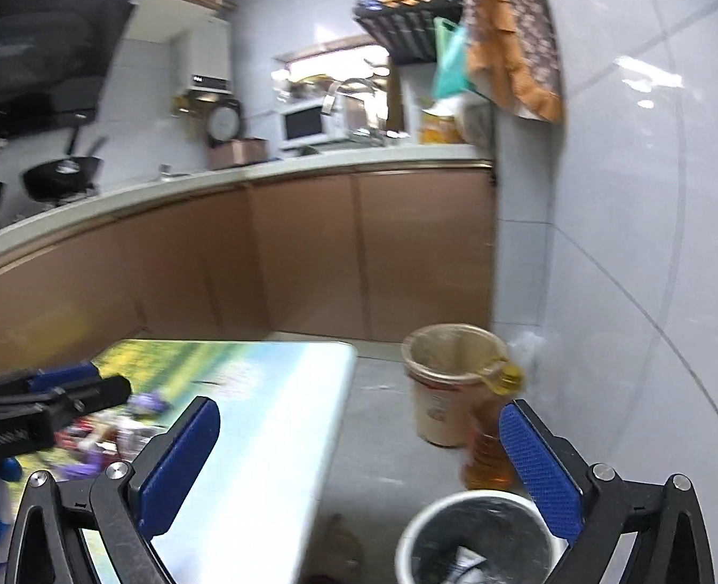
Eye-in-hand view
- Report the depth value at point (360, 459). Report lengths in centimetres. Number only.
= 84.5
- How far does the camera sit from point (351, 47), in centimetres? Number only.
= 146.3
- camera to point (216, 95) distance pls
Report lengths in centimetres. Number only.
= 145.2
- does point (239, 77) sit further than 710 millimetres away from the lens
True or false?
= true
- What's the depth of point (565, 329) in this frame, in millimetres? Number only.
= 591
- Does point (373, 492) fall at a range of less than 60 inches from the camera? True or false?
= true
